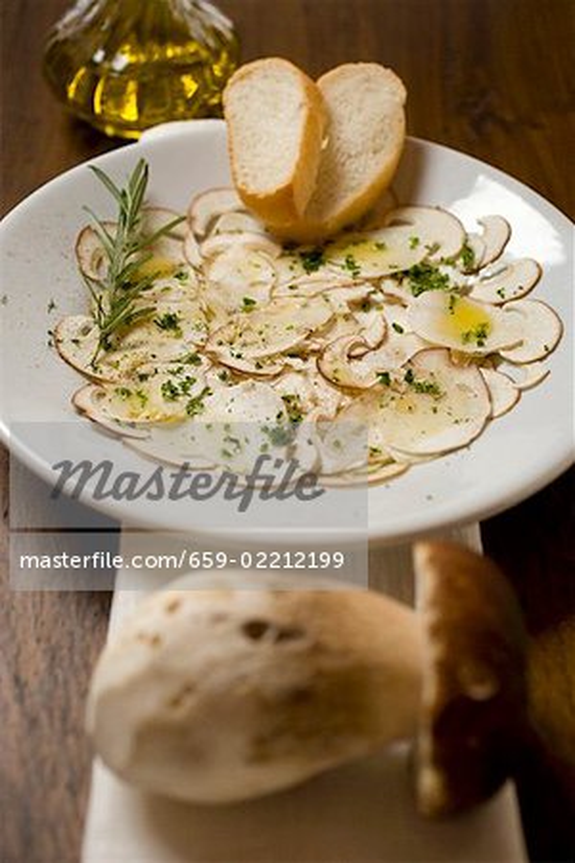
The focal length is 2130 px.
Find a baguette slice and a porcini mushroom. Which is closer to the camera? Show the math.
Baguette slice: pixel (353, 148), depth ≈ 84.6 cm
Porcini mushroom: pixel (317, 683), depth ≈ 60.9 cm
Compare the depths: 60.9 < 84.6
Closer to the camera: porcini mushroom
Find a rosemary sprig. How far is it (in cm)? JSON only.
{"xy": [123, 257], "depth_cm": 79.8}
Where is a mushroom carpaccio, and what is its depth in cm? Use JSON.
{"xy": [305, 334], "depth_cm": 77.9}
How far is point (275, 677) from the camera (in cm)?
60.8
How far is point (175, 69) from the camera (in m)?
0.93
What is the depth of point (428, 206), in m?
0.85
